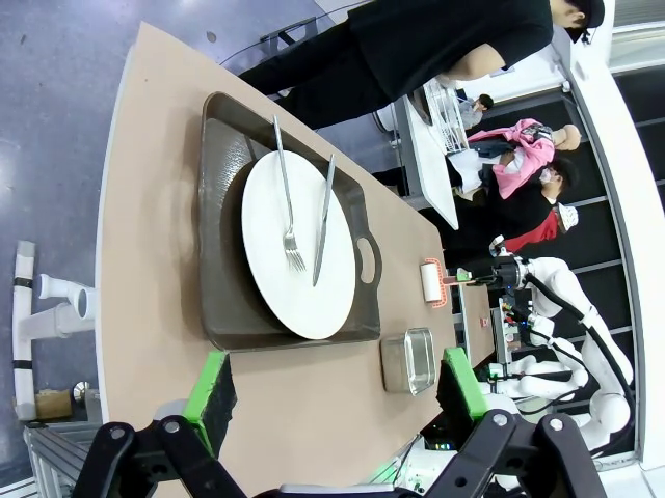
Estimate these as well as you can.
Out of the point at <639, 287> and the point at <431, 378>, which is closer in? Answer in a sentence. In the comparison between the point at <639, 287> and the point at <431, 378>, the closer to the camera is the point at <431, 378>.
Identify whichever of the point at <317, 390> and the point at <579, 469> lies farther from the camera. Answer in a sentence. In terms of distance to the camera, between the point at <317, 390> and the point at <579, 469> the larger belongs to the point at <317, 390>.
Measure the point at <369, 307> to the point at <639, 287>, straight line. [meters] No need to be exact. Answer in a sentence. distance from the point at <369, 307> to the point at <639, 287> is roughly 3.25 meters
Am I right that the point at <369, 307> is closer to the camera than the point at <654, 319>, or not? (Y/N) Y
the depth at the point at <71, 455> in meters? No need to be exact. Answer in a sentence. The point at <71, 455> appears at a camera distance of 0.47 meters.
